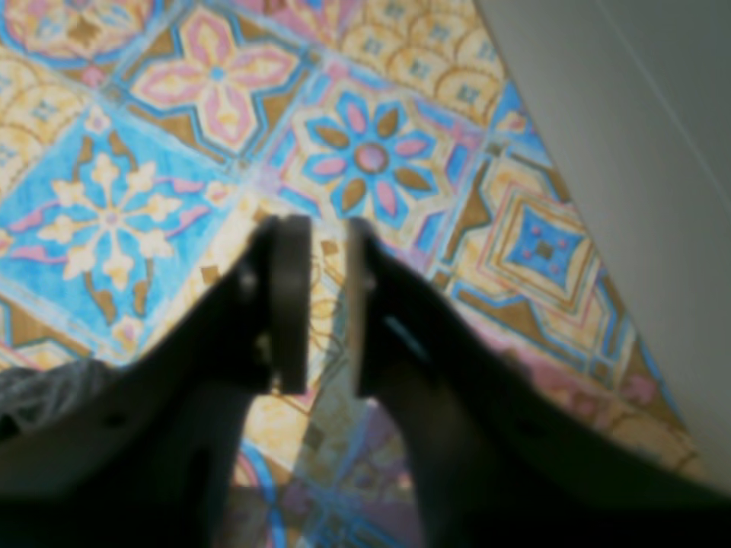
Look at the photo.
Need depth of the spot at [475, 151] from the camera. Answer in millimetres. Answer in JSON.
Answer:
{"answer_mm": 214}
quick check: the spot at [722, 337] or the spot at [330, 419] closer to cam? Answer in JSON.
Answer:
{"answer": "spot at [330, 419]"}
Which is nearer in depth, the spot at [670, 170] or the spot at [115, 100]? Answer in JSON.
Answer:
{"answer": "spot at [115, 100]"}
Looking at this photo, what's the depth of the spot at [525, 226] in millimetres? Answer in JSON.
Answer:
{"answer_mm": 204}
